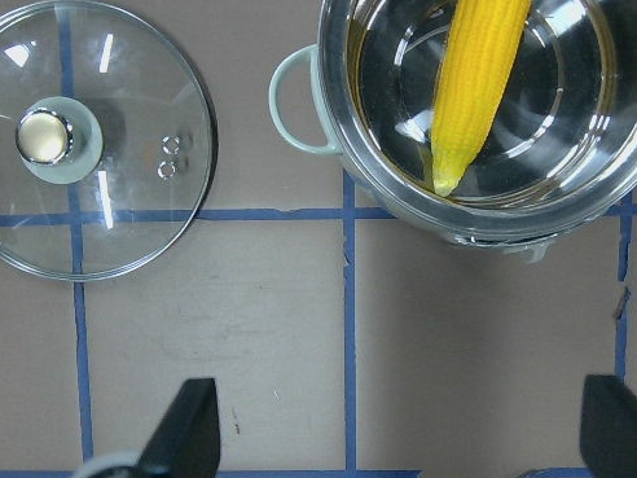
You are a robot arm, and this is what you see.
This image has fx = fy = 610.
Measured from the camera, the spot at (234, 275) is 21.1 inches away.
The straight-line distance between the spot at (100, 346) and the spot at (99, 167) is 6.2 inches.
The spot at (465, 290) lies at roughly 20.5 inches from the camera.
